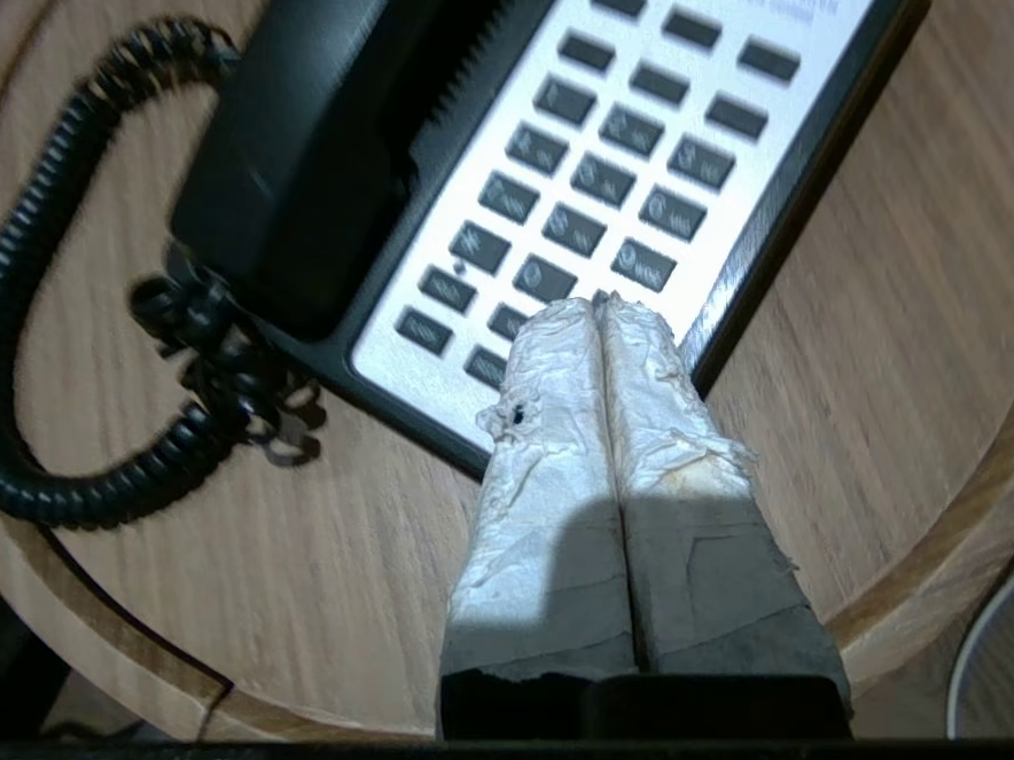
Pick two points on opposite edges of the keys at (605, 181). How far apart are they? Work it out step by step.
Actual span ≈ 1.5 cm
Opposite edges: (577, 168), (628, 193)
Span in pixels = sqrt((628 - 577)^2 + (193 - 168)^2) = 57 px
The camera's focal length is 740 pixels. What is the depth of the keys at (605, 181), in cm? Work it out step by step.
Distance from the camera = focal length * actual span / span in pixels = 740 * 1.5 / 57 = 19.5 cm
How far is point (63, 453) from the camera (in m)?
0.233
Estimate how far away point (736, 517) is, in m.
0.082
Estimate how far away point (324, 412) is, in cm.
22.5
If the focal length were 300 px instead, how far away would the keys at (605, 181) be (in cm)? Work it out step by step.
Distance from the camera = focal length * actual span / span in pixels = 300 * 1.5 / 57 = 7.9 cm
